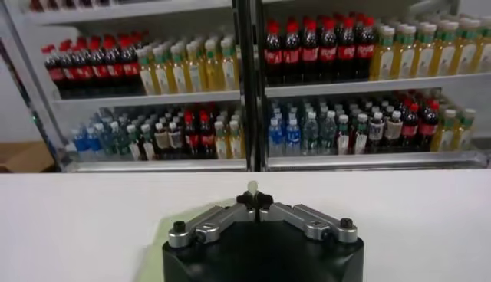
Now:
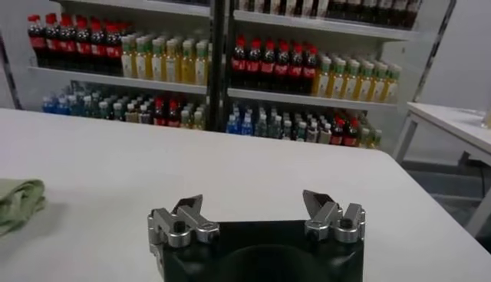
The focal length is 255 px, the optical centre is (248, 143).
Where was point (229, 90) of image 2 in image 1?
[267, 89]
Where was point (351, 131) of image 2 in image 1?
[430, 116]
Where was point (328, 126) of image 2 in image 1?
[397, 114]
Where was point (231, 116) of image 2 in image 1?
[272, 121]
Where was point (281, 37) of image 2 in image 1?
[320, 12]
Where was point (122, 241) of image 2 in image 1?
out of view
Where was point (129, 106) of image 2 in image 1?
[157, 125]
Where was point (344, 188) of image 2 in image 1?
out of view
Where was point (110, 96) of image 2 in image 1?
[137, 118]
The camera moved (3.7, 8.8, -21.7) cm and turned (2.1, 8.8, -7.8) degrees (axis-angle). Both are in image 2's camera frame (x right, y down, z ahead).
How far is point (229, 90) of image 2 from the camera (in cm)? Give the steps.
Same point in image 1: (267, 89)
Lens distortion: small
Without the rotation = (267, 89) rotated by (-2.1, -8.8, 7.8) degrees = (234, 99)
Disparity in y = 99 - 90 = 9 px, too small to triangulate
Depth ~ 126.7 cm
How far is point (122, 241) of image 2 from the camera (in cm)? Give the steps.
Same point in image 1: out of view, so can't triangulate
Depth ~ 31.1 cm
